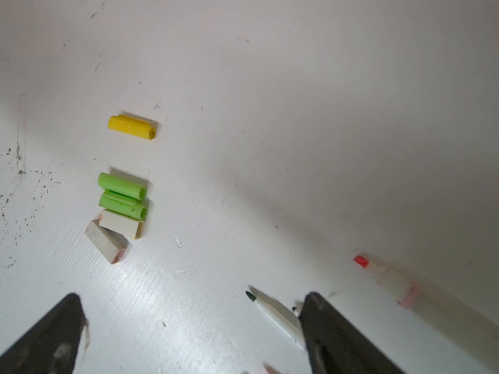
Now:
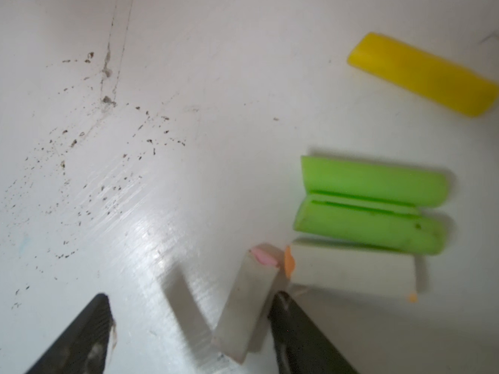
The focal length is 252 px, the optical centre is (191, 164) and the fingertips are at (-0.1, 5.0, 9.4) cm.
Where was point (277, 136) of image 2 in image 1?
[95, 166]
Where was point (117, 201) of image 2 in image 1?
[33, 223]
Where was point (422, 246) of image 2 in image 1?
[140, 216]
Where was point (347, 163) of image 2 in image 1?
[115, 174]
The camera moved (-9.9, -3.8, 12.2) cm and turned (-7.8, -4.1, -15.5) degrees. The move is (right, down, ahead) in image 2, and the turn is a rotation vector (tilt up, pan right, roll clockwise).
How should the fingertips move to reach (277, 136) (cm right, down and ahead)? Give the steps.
In image 1: (95, 166)
Lens distortion: small
Without the rotation = (95, 166) rotated by (7.8, 4.1, 15.5) degrees = (121, 109)
Shift in x = 121 - 277 = -156 px
Pixels from centre = 121 - 191 = -70 px
Depth = (focal length · move right - pixels from centre · move ahead) / shift = (252 · (-9.9) - (-70) · 12.2) / (-156) = (-2494.8 - (-854)) / (-156) = -1640.8 / (-156) = 10.5 cm
Right of the camera = (x - centre x) · depth / focal length = (277 - 191) · 10.5 / 252 = 3.6 cm
Down from the camera = (y - centre y) · depth / focal length = (136 - 164) · 10.5 / 252 = -1.2 cm
Offset = (right, down, depth) - fingertips = (3.6, -1.2, 10.5) - (-0.1, 5.0, 9.4) = (3.7, -6.2, 1.1) cm
If I closed now, would that point be between the fingertips? no
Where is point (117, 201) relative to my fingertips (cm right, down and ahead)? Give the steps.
In image 1: (33, 223)
Lens distortion: small
Without the rotation = (33, 223) rotated by (7.8, 4.1, 15.5) degrees = (54, 147)
Shift in x = 54 - 117 = -63 px
Pixels from centre = 54 - 191 = -137 px
Depth = (focal length · move right - pixels from centre · move ahead) / shift = (252 · (-9.9) - (-137) · 12.2) / (-63) = (-2494.8 - (-1671.4)) / (-63) = -823.4 / (-63) = 13.1 cm
Right of the camera = (x - centre x) · depth / focal length = (117 - 191) · 13.1 / 252 = -3.8 cm
Down from the camera = (y - centre y) · depth / focal length = (201 - 164) · 13.1 / 252 = 1.9 cm
Offset = (right, down, depth) - fingertips = (-3.8, 1.9, 13.1) - (-0.1, 5.0, 9.4) = (-3.7, -3.1, 3.7) cm
If I closed now, would that point be between the fingertips? no
